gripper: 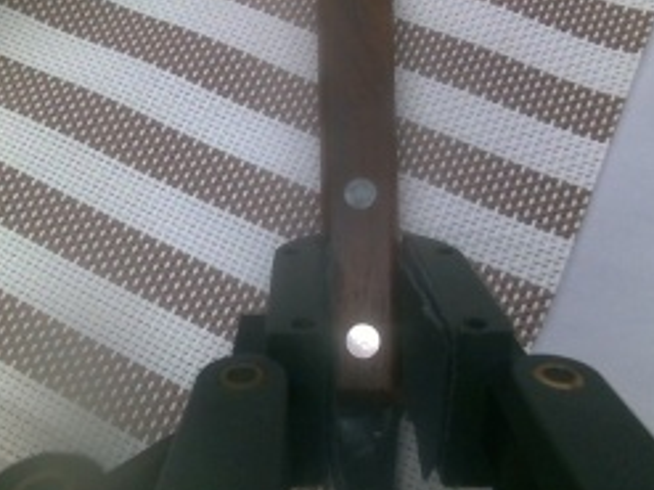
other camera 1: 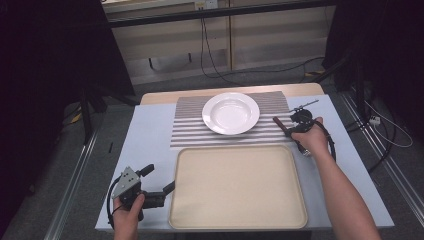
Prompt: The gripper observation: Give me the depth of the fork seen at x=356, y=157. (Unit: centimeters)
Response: 9.4 centimeters

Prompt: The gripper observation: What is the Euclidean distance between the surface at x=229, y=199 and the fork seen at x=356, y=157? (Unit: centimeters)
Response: 3.1 centimeters

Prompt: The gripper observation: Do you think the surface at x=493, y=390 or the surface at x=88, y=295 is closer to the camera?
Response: the surface at x=493, y=390

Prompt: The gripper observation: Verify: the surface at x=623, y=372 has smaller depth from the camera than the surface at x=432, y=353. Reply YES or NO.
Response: NO

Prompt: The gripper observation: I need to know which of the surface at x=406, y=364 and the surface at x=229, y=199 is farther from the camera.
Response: the surface at x=229, y=199

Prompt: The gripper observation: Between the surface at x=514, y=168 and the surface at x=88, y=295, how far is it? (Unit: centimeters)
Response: 8.6 centimeters

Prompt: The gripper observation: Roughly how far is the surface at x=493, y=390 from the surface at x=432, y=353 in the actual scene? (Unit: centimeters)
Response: 0.9 centimeters

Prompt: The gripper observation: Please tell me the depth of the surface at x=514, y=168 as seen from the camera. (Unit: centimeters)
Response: 11.4 centimeters

